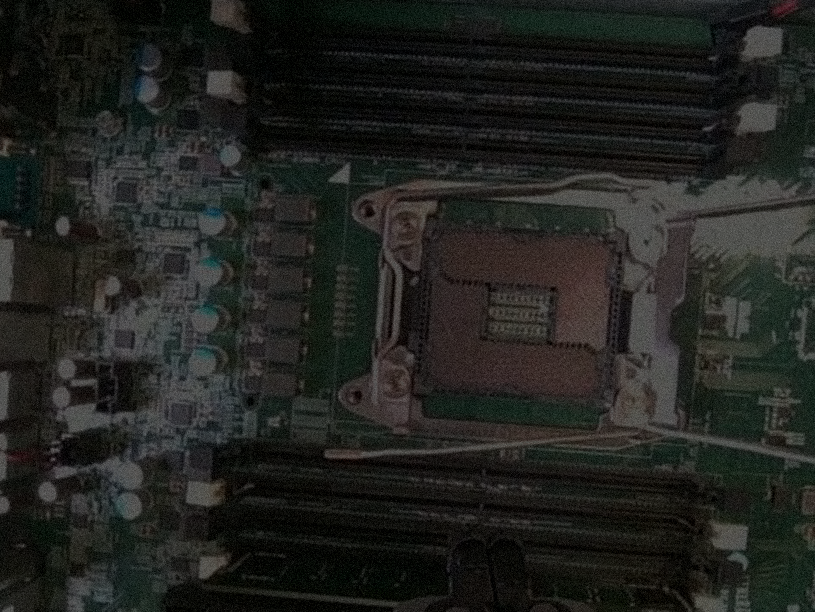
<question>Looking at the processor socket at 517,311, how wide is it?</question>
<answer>0.06 metres</answer>
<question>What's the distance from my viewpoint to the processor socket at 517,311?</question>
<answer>0.20 metres</answer>
